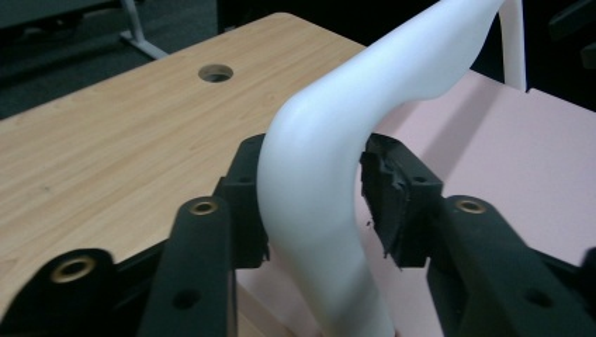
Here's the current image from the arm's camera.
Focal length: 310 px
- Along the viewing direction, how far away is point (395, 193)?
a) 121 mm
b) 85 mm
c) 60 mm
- b
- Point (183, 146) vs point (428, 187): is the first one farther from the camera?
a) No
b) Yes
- b
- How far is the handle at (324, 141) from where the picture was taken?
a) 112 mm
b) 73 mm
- b
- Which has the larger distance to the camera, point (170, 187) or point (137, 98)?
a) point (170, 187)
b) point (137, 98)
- b
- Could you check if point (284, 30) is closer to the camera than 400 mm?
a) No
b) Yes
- a
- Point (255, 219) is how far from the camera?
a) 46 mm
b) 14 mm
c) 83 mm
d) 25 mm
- c
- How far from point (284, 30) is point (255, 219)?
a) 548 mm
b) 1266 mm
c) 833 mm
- a
